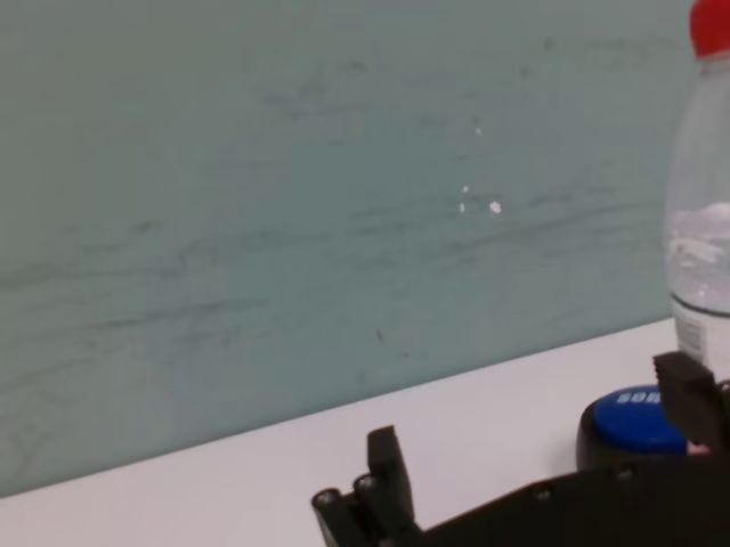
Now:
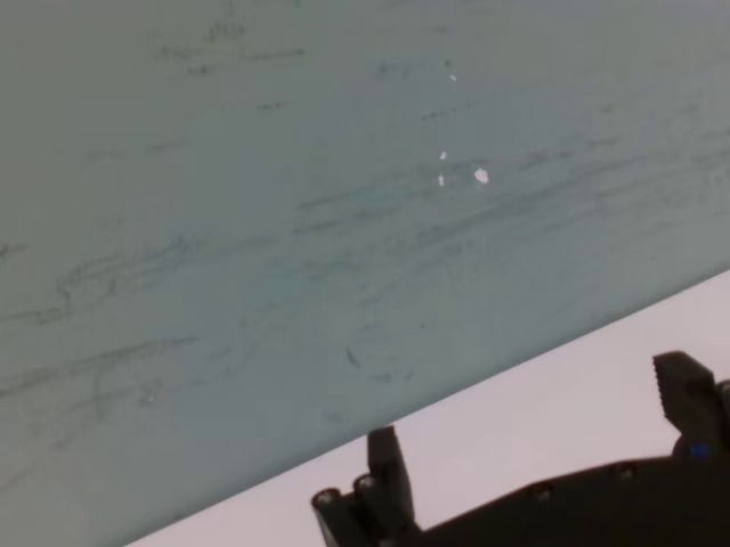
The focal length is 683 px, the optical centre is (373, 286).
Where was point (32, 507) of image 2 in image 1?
[141, 406]
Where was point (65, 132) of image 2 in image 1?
[197, 149]
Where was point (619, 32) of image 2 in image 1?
[620, 105]
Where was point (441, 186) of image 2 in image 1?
[462, 212]
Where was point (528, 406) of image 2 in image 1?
[511, 387]
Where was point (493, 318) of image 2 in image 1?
[497, 319]
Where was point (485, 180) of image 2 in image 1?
[498, 211]
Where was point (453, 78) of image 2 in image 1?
[478, 131]
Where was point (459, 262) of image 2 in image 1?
[471, 272]
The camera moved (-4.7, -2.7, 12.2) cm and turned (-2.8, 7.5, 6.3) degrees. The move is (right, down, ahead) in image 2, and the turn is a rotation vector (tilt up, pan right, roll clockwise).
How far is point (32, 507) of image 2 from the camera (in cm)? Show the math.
In image 1: (141, 406)
Lens distortion: small
With the camera's turn undone = (141, 406) rotated by (2.8, -7.5, -6.3) degrees = (52, 408)
Shift in y = 408 − 507 = -99 px
Pixels from centre = 408 − 286 = 122 px
Depth = (focal length × move down − pixels from centre × move ahead) / shift = (683 × (-2.7) − 122 × 12.2) / (-99) = (-1844.1 − 1488.4) / (-99) = -3332.5 / (-99) = 33.7 cm
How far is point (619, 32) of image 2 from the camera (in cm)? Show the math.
In image 1: (620, 105)
Lens distortion: small
With the camera's turn undone = (620, 105) rotated by (2.8, -7.5, -6.3) degrees = (504, 55)
Shift in x = 504 − 619 = -115 px
Pixels from centre = 504 − 373 = 131 px
Depth = (focal length × move right − pixels from centre × move ahead) / shift = (683 × (-4.7) − 131 × 12.2) / (-115) = (-3210.1 − 1598.2) / (-115) = -4808.3 / (-115) = 41.8 cm
